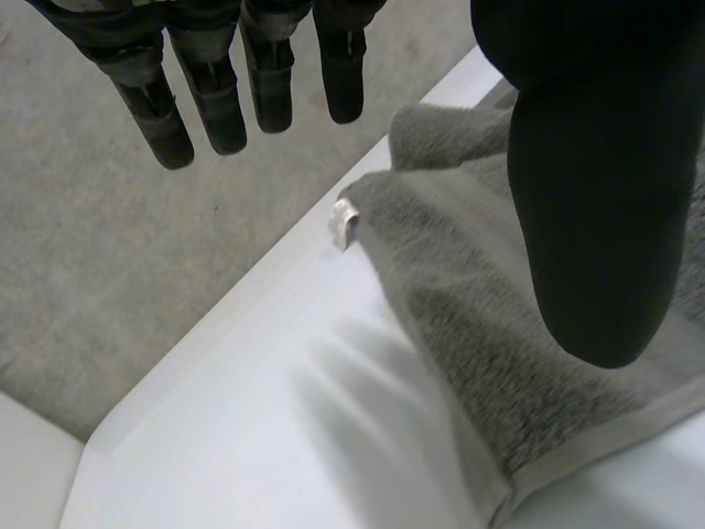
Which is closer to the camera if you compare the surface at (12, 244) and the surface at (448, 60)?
surface at (12, 244)
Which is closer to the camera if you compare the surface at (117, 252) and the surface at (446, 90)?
surface at (117, 252)
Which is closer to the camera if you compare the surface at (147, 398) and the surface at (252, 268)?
surface at (147, 398)
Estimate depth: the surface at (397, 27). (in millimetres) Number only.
707
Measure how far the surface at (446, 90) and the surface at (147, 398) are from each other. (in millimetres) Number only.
615
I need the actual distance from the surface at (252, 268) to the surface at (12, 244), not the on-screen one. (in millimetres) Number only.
298
